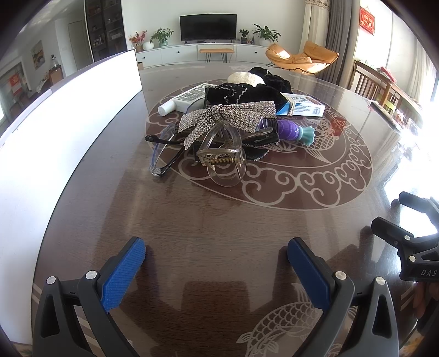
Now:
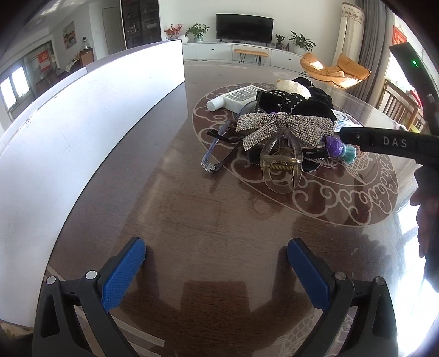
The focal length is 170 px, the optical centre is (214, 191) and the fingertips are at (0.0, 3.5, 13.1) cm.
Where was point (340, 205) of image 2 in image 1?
[299, 189]
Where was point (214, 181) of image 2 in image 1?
[165, 184]
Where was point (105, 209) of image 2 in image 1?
[72, 225]
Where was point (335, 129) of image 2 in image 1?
[294, 113]
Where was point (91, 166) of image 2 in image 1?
[58, 187]
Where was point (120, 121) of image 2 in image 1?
[80, 140]
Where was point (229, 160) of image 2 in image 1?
[176, 161]
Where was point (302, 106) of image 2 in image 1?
[247, 95]
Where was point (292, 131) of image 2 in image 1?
[228, 121]
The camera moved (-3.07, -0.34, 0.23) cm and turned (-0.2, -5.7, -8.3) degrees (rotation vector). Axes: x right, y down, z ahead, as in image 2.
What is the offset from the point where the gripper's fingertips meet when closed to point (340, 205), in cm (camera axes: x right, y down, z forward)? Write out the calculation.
In image 1: (299, 189)
Lens distortion: too large to triangulate
Estimated depth ≈ 13.3 cm
Right of the camera ≈ 12.3 cm
Down from the camera ≈ 1.4 cm
Offset = (right, down, depth) - fingertips = (12.3, 1.4, 13.3) - (0.0, 3.5, 13.1) = (12.3, -2.1, 0.2) cm
Between the fingers? no
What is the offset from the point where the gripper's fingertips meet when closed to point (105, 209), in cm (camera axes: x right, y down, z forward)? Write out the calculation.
In image 1: (72, 225)
Lens distortion: too large to triangulate
Estimated depth ≈ 13.2 cm
Right of the camera ≈ -10.1 cm
Down from the camera ≈ 1.7 cm
Offset = (right, down, depth) - fingertips = (-10.1, 1.7, 13.2) - (0.0, 3.5, 13.1) = (-10.1, -1.8, 0.1) cm
Between the fingers? no
